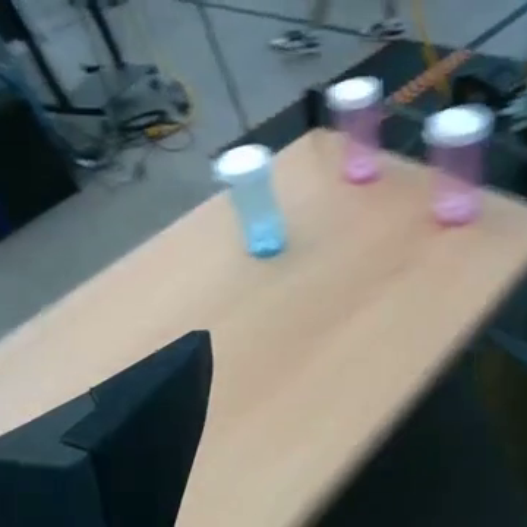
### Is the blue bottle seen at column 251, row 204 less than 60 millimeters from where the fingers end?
no

